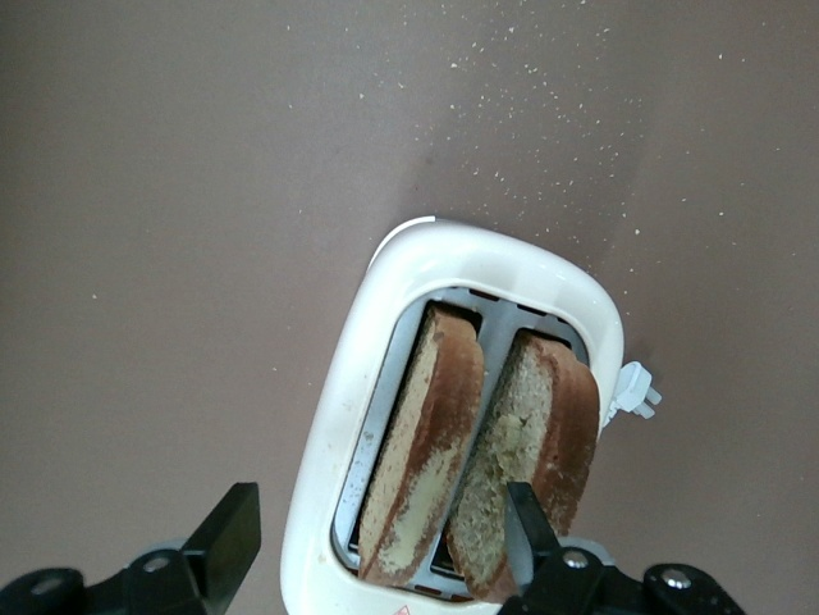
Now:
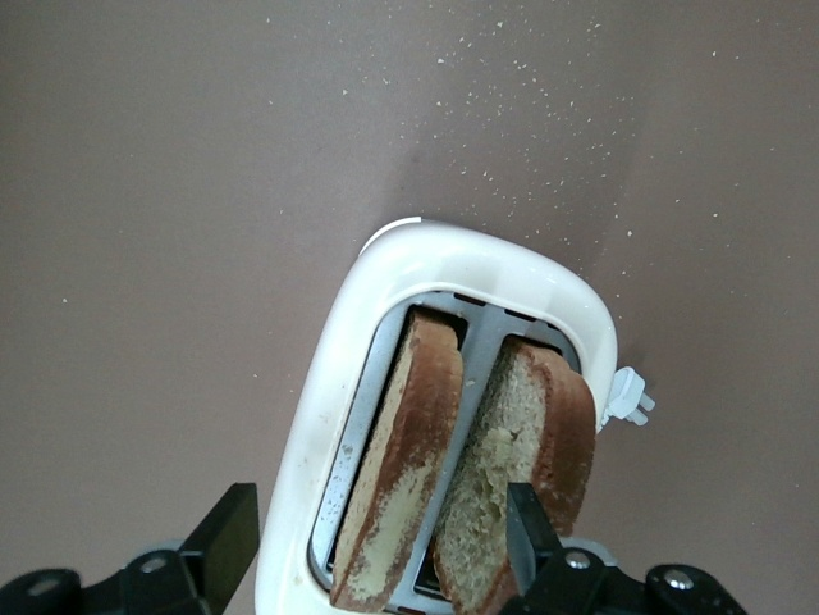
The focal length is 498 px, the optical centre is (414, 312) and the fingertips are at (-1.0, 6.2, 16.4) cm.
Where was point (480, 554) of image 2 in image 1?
[491, 531]
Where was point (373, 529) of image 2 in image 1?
[403, 507]
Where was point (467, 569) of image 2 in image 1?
[479, 546]
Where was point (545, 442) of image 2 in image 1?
[552, 426]
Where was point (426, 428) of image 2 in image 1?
[452, 414]
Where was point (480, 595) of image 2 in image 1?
[491, 568]
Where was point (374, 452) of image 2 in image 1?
[399, 438]
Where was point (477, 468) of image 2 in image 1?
[489, 453]
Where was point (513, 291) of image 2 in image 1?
[525, 287]
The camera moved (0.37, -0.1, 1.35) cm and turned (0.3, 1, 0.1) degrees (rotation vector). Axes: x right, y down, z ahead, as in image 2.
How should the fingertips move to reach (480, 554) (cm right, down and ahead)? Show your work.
Same point in image 1: (491, 531)
Lens distortion: small
With the camera's turn undone = (491, 531) rotated by (-0.3, -1, -0.1) degrees = (483, 533)
Disparity in y = 533 - 554 = -21 px
Pixels from centre = 533 - 312 = 221 px
Depth = (focal length * move down - pixels from centre * move ahead) / disparity = (498 * (-0.1) - 221 * 1.35) / (-21) = (-49.8 - 298.35) / (-21) = -348.15 / (-21) = 16.6 cm
Right of the camera = (x - centre x) * depth / focal length = (480 - 414) * 16.6 / 498 = 2.2 cm
Down from the camera = (y - centre y) * depth / focal length = (554 - 312) * 16.6 / 498 = 8.1 cm
From the fingertips = (right, down, depth) - fingertips = (2.2, 8.1, 16.6) - (-1.0, 6.2, 16.4) = (3.2, 1.9, 0.2) cm
Between the fingers? no
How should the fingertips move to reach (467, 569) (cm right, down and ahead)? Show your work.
Same point in image 1: (479, 546)
Lens distortion: small
With the camera's turn undone = (479, 546) rotated by (-0.3, -1, -0.1) degrees = (471, 549)
Disparity in y = 549 - 569 = -20 px
Pixels from centre = 549 - 312 = 237 px
Depth = (focal length * move down - pixels from centre * move ahead) / disparity = (498 * (-0.1) - 237 * 1.35) / (-20) = (-49.8 - 319.95) / (-20) = -369.75 / (-20) = 18.5 cm
Right of the camera = (x - centre x) * depth / focal length = (467 - 414) * 18.5 / 498 = 2.0 cm
Down from the camera = (y - centre y) * depth / focal length = (569 - 312) * 18.5 / 498 = 9.5 cm
From the fingertips = (right, down, depth) - fingertips = (2.0, 9.5, 18.5) - (-1.0, 6.2, 16.4) = (3.0, 3.3, 2.1) cm
Between the fingers? no
